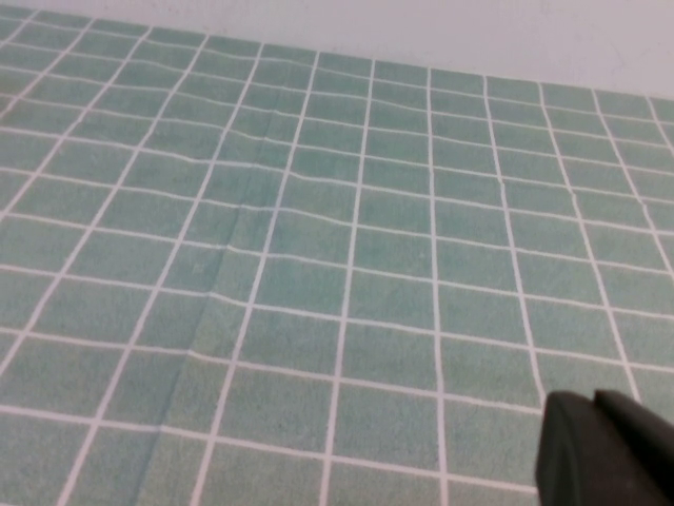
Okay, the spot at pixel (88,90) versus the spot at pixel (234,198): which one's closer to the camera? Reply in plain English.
In the comparison between the spot at pixel (88,90) and the spot at pixel (234,198), the closer to the camera is the spot at pixel (234,198).
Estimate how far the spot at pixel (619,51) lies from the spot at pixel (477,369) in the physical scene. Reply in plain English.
Going straight from the spot at pixel (477,369) to the spot at pixel (619,51) covers 0.372 meters.
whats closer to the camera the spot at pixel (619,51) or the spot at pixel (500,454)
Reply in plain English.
Of the spot at pixel (619,51) and the spot at pixel (500,454), the lower depth value goes to the spot at pixel (500,454).
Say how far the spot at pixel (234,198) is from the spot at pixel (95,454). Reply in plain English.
Going straight from the spot at pixel (234,198) to the spot at pixel (95,454) covers 0.181 meters.
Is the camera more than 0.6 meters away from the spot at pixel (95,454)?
Nope
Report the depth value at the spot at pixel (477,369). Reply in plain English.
The range from the camera to the spot at pixel (477,369) is 0.307 meters.
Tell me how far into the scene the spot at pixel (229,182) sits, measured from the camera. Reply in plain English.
Seen from the camera, the spot at pixel (229,182) lies at a depth of 0.397 meters.
